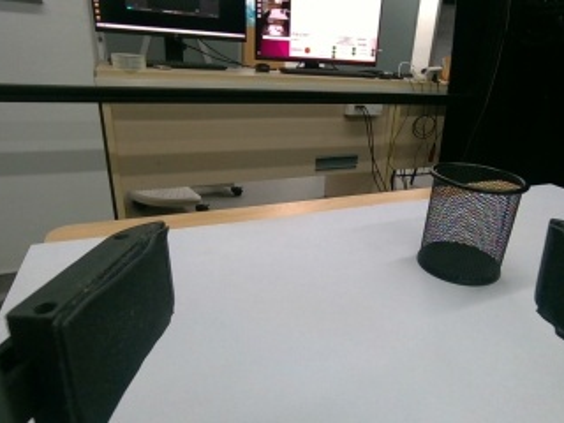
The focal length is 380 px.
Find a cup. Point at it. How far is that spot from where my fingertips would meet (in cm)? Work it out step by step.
Where the fingertips would meet: pixel (345, 236), depth: about 11.4 cm
Cup: pixel (476, 191), depth: about 32.9 cm
Forward = object depth - fingertip depth = 32.9 - 11.4 = 21.5 cm
Right of the fingertips: about 13.1 cm
Down from the fingertips: about -2.5 cm
Total distance = sqrt(forward^2 + right^2 + down^2) = sqrt(21.5^2 + 13.1^2 + (-2.5)^2) = 25.3 cm
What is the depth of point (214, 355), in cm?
26.2
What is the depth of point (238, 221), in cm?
52.3
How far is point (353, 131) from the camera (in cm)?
169.6
